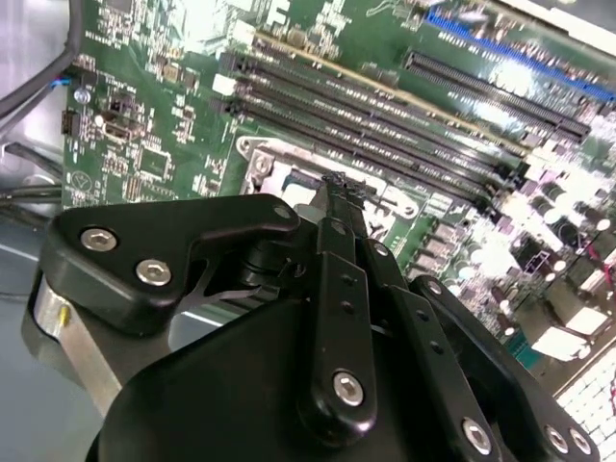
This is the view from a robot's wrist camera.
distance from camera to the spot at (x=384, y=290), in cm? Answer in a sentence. Along the camera's viewing axis, the spot at (x=384, y=290) is 10.2 cm out.
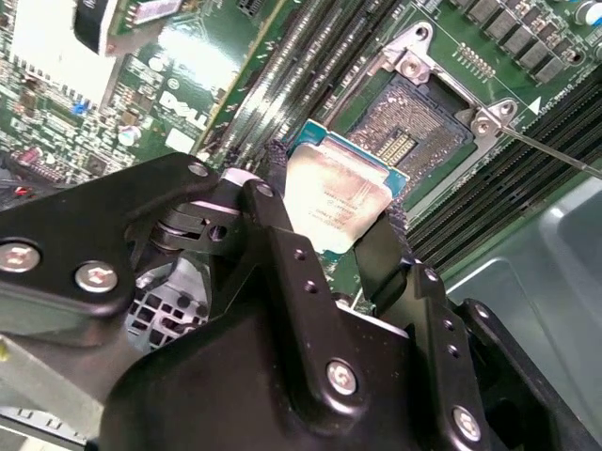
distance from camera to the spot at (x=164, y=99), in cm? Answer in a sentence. Along the camera's viewing axis, the spot at (x=164, y=99) is 19.2 cm out.
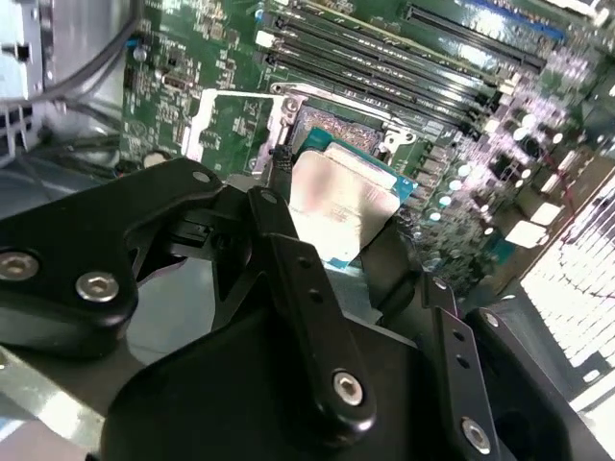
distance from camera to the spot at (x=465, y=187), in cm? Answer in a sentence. Along the camera's viewing axis, the spot at (x=465, y=187) is 28.0 cm out.
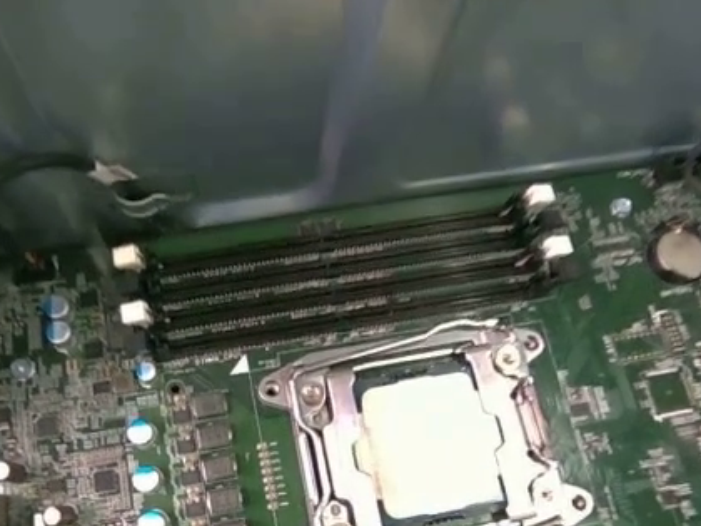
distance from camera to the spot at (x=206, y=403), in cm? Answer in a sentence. Along the camera's viewing axis, the spot at (x=206, y=403) is 21.1 cm out.
